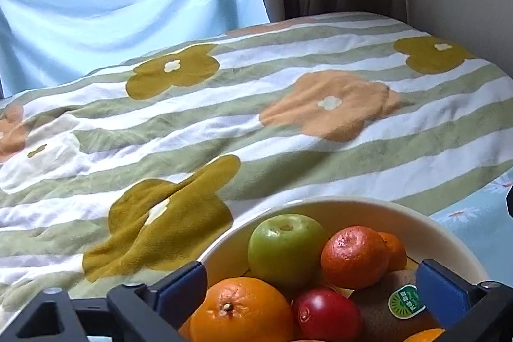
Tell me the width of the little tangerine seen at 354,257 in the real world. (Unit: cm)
4.0 centimetres
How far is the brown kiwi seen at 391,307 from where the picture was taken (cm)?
19.2 centimetres
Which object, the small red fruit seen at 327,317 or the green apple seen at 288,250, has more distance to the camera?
the green apple
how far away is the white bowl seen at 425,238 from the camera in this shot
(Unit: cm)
24.3 centimetres
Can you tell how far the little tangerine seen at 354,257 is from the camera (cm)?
20.3 centimetres
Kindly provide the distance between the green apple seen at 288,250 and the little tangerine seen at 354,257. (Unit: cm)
4.0 centimetres
